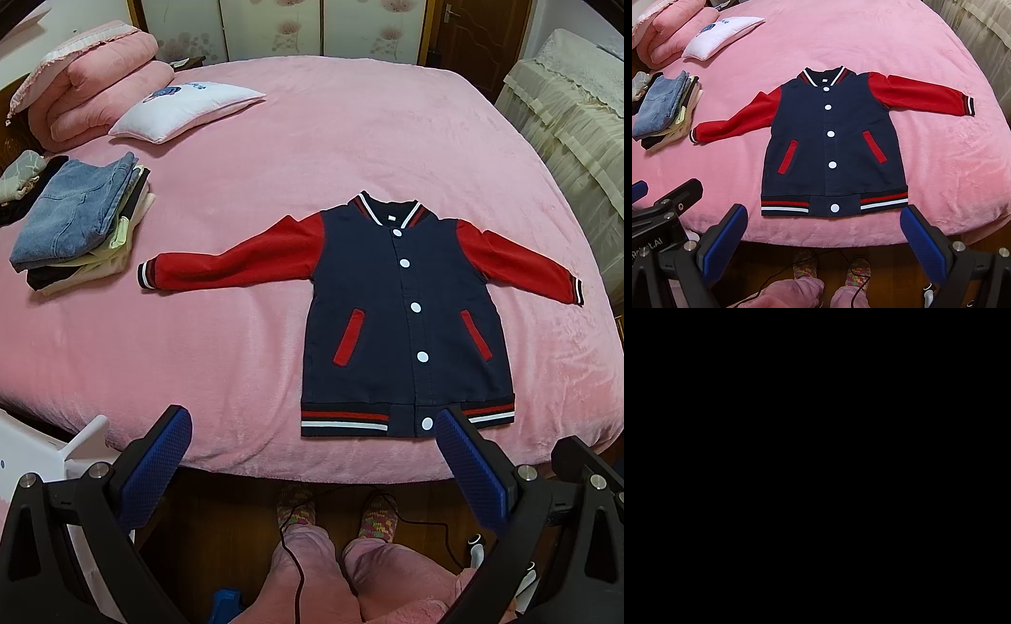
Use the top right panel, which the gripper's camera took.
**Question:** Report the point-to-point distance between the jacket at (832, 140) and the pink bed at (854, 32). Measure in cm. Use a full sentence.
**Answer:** distance from the jacket at (832, 140) to the pink bed at (854, 32) is roughly 50.1 cm

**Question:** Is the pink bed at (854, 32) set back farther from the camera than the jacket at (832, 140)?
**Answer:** Yes

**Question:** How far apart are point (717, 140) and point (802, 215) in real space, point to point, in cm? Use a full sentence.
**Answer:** A straight line from point (717, 140) to point (802, 215) would be 35.1 cm long.

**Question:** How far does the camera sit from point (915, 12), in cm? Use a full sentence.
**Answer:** Point (915, 12) has a depth from the camera of 65.6 cm.

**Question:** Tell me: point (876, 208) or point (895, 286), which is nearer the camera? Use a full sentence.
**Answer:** Comparing how far point (876, 208) and point (895, 286) are from the camera, the nearer is point (876, 208).

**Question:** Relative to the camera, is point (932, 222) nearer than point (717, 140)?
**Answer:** Yes

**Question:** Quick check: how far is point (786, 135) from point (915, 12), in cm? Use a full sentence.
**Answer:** As the crow flies, point (786, 135) to point (915, 12) is 87.5 cm.

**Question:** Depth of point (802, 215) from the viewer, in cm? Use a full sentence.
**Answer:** The estimated depth of point (802, 215) from the camera is 38.5 cm.

